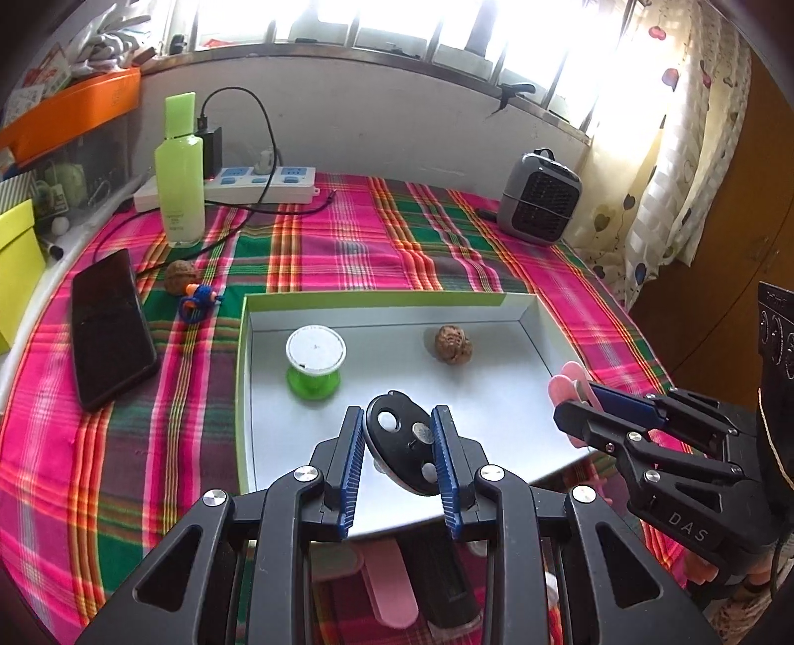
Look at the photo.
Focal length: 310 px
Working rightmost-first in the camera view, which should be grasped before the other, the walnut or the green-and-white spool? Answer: The walnut
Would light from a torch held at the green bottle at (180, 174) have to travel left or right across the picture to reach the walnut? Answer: Right
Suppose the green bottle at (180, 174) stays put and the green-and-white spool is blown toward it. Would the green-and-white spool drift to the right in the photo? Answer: No
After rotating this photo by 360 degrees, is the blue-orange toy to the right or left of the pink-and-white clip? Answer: Left
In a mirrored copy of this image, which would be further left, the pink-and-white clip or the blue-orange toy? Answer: The pink-and-white clip
